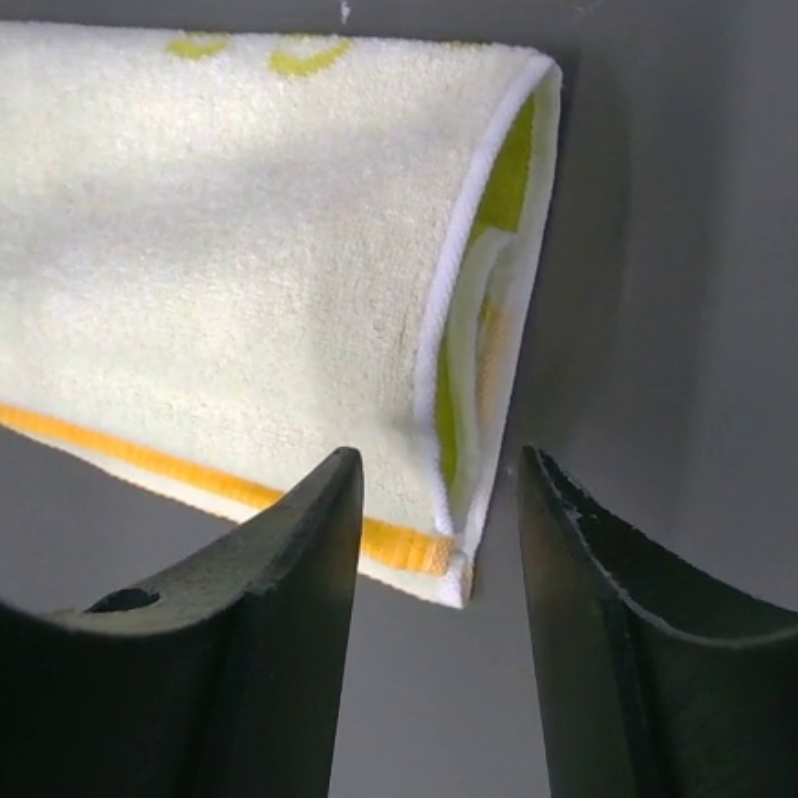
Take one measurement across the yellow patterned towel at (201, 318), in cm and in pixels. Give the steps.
Physical size ~ 14.1 cm
Opposite edges: (191, 504), (217, 35)
Size in the image = sqrt((217 - 191)**2 + (504 - 35)**2) = 470 px
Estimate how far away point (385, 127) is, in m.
0.173
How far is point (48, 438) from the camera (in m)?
0.255
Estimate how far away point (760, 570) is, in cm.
17.3
